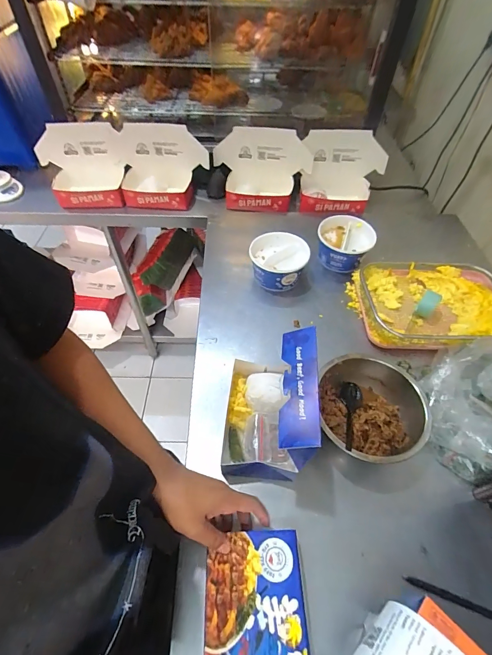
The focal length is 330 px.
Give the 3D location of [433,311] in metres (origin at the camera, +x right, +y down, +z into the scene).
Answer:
(0.367, -0.031, 0.656)

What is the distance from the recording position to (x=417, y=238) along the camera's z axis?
901mm

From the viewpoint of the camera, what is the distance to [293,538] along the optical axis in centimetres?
40.6

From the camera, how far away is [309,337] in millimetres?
466

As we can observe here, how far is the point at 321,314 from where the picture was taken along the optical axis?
0.684 metres

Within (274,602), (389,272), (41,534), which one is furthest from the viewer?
(389,272)

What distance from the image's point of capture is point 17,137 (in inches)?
39.91

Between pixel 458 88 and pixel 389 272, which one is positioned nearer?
pixel 389 272

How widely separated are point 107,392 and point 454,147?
46.92 inches

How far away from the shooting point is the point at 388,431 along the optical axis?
503 mm

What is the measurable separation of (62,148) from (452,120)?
1.273 meters

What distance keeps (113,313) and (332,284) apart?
39.84 inches

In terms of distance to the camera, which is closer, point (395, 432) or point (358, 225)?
point (395, 432)

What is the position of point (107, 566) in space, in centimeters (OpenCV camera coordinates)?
(-11.3, 19.5, 27.3)

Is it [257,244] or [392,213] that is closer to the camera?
[257,244]

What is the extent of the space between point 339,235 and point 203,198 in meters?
0.444

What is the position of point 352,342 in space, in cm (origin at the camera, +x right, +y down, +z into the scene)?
(20.8, 3.0, 65.4)

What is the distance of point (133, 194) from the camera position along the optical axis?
0.928m

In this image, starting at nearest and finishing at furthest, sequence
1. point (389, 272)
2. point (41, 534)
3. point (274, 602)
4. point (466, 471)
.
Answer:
1. point (41, 534)
2. point (274, 602)
3. point (466, 471)
4. point (389, 272)

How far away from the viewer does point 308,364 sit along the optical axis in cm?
44.1

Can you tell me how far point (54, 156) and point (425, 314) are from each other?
107.3 cm

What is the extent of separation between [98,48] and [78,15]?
0.099 m

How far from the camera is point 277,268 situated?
2.243ft
